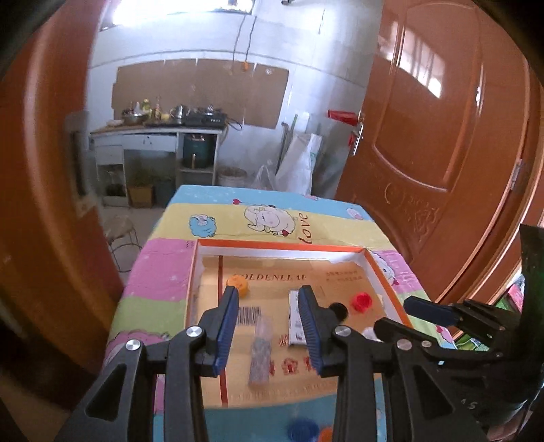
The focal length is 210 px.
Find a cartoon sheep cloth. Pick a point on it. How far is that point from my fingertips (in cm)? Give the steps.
Where the fingertips would meet: pixel (269, 291), depth ~ 13.1 cm
Cartoon sheep cloth: pixel (272, 220), depth ~ 43.4 cm
Forward = object depth - fingertip depth = 43.4 - 13.1 = 30.3 cm
Right of the fingertips ~ 0.6 cm
Down from the fingertips ~ -7.1 cm
Distance = sqrt(forward**2 + right**2 + down**2) = sqrt(30.3**2 + 0.6**2 + (-7.1)**2) = 31.1 cm
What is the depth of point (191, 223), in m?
0.38
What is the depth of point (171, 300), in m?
0.24
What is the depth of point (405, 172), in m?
0.65
